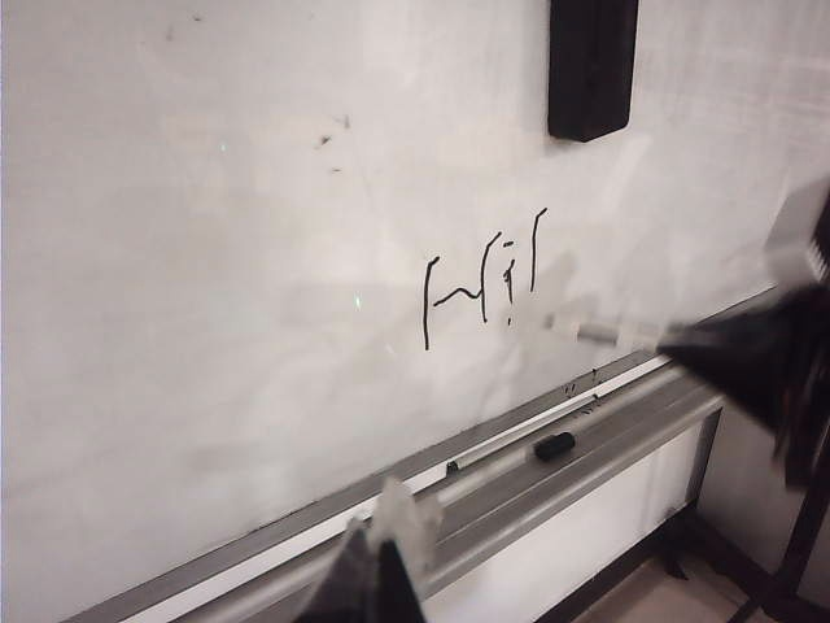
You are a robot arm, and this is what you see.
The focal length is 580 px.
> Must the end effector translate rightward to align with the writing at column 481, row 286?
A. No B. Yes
B
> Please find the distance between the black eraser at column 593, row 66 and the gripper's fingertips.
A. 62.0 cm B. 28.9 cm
B
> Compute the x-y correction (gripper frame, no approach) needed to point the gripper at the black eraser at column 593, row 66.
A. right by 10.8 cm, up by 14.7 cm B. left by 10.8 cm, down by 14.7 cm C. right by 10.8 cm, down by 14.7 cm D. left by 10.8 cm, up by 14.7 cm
A
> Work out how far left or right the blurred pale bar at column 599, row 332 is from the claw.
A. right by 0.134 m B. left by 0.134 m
A
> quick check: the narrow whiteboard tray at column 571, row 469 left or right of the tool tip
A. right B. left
A
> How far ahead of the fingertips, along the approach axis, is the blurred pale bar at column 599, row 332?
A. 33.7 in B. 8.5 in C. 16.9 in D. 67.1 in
B
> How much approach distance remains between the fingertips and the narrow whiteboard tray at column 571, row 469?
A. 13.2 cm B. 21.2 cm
B
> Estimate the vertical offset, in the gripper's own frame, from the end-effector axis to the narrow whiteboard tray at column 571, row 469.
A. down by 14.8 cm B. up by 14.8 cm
A
